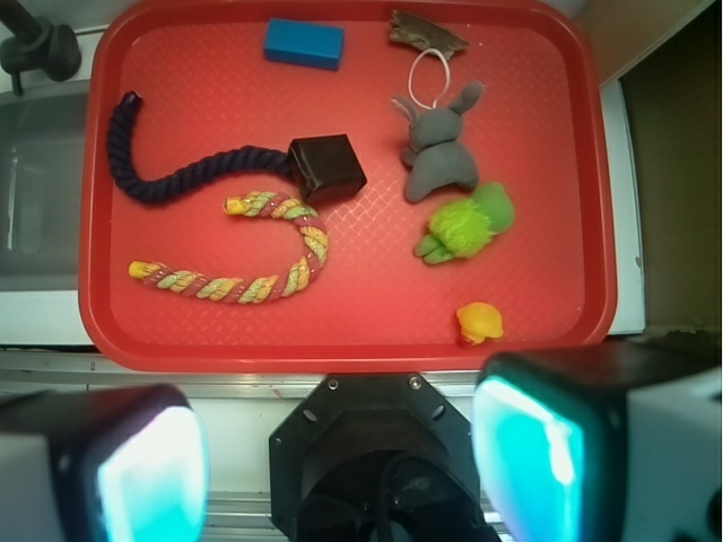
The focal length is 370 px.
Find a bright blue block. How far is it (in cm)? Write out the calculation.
Location: (304, 43)
Opposite edges: (266, 37), (343, 49)
Size in pixels = √((343 − 266)² + (49 − 37)²) = 78 px
True size ≈ 6.2 cm
Distance = focal length × true size ÷ size in pixels = 370 × 6.2 ÷ 78 = 29.4 cm
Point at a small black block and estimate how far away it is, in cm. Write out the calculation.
Location: (327, 167)
Opposite edges: (294, 175), (357, 159)
Size in pixels = √((357 − 294)² + (175 − 159)²) = 65 px
True size ≈ 4.6 cm
Distance = focal length × true size ÷ size in pixels = 370 × 4.6 ÷ 65 = 26.2 cm
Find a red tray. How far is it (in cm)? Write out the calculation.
Location: (339, 334)
Opposite edges: (84, 186), (608, 186)
Size in pixels = 608 − 84 = 524 px
True size ≈ 40.9 cm
Distance = focal length × true size ÷ size in pixels = 370 × 40.9 ÷ 524 = 28.9 cm
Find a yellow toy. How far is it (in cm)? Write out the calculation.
Location: (479, 322)
Opposite edges: (460, 327), (501, 317)
Size in pixels = √((501 − 460)² + (327 − 317)²) = 42 px
True size ≈ 3.1 cm
Distance = focal length × true size ÷ size in pixels = 370 × 3.1 ÷ 42 = 27.3 cm
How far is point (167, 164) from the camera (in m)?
0.288
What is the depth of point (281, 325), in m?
0.282
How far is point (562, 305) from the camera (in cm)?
29.5
